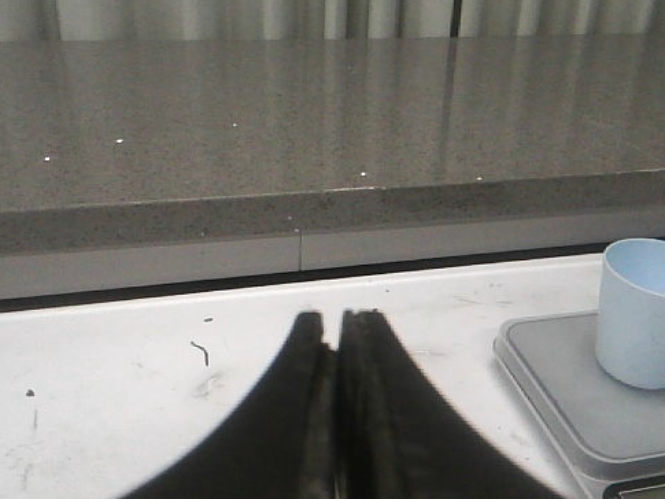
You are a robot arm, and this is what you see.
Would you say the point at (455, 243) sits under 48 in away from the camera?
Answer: Yes.
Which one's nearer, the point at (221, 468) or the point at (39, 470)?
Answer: The point at (221, 468).
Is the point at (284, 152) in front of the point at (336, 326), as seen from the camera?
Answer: No.
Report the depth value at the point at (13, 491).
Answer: 17.0 in.
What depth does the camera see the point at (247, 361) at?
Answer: 21.4 in.
